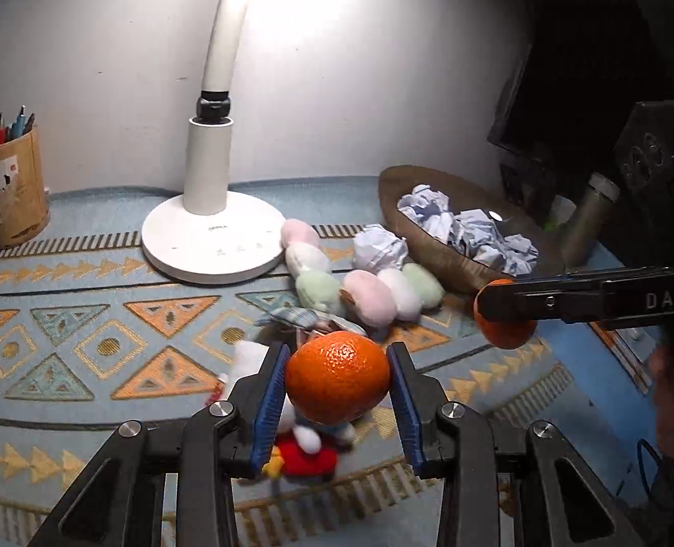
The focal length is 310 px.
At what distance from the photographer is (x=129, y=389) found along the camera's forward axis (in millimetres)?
165

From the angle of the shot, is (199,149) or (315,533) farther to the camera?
(199,149)

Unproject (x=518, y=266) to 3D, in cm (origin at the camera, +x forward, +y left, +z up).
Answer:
(34.2, -22.5, 0.9)

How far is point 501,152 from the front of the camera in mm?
521

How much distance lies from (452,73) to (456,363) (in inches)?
16.15

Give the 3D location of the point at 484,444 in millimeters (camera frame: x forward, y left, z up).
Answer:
(63, -36, -42)

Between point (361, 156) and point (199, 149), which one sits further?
point (361, 156)

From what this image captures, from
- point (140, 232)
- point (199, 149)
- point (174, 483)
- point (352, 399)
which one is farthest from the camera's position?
point (140, 232)

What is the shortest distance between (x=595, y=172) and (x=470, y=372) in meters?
0.509

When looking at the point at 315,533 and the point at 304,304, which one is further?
the point at 304,304

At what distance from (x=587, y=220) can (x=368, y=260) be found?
470mm

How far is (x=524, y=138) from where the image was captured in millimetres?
370

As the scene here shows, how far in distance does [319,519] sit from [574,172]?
63.7 cm

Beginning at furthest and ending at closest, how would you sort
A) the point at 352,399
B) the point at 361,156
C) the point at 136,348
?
the point at 361,156, the point at 136,348, the point at 352,399

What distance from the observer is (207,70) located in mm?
226

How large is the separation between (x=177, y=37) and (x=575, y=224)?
0.695m

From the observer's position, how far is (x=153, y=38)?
22.4cm

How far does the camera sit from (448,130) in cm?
45.2

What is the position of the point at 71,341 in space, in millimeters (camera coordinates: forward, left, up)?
(171, 203, -53)

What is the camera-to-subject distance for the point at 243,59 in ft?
0.936

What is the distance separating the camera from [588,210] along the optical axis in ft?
1.432

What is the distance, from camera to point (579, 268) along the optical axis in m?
0.489

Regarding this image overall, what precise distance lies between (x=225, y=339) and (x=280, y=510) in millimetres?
131
